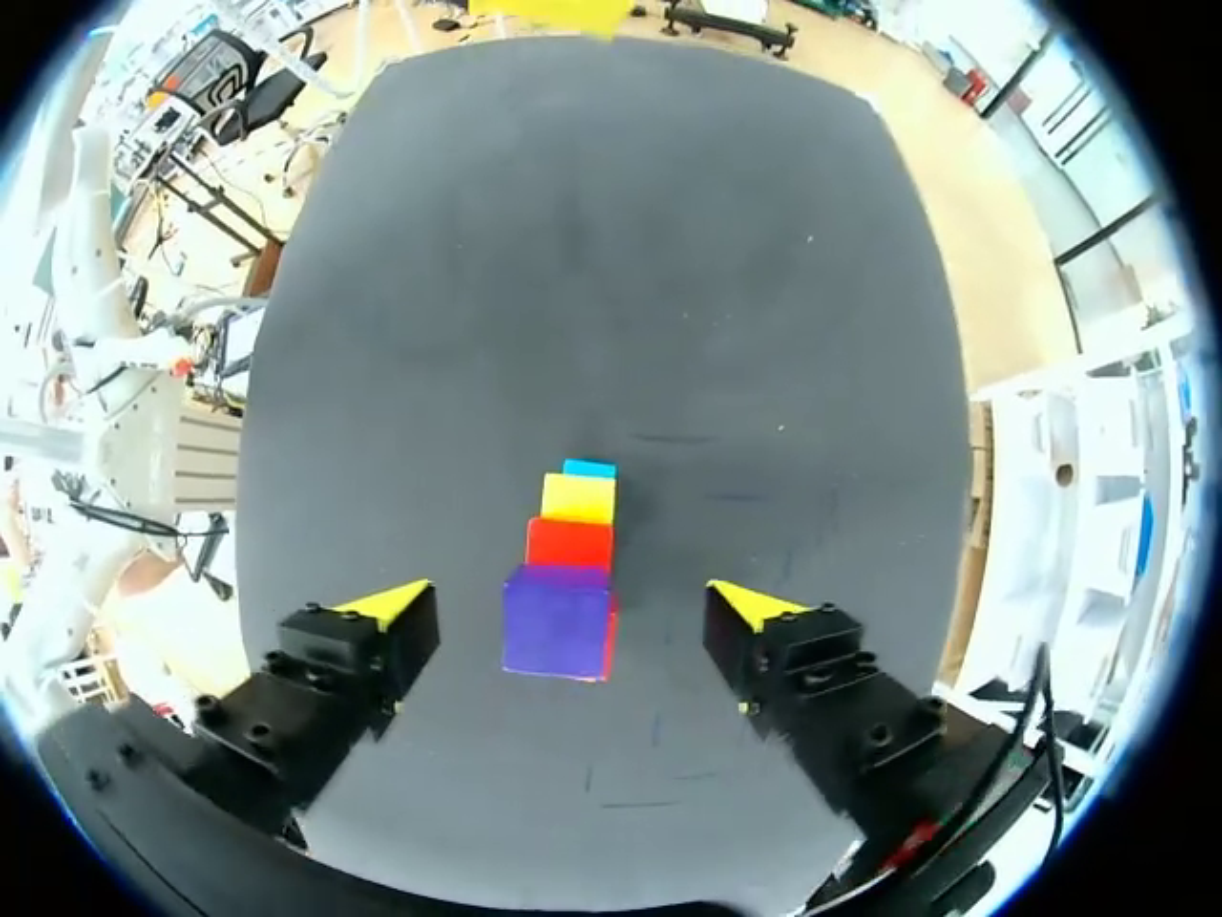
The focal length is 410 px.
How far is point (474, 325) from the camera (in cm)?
27.0
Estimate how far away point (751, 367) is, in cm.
26.2
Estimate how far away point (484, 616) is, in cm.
25.2
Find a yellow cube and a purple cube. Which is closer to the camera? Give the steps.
Yellow cube: at (575, 497), depth ≈ 17.2 cm
Purple cube: at (558, 606), depth ≈ 13.1 cm
Compare the depths: 13.1 < 17.2
Closer to the camera: purple cube
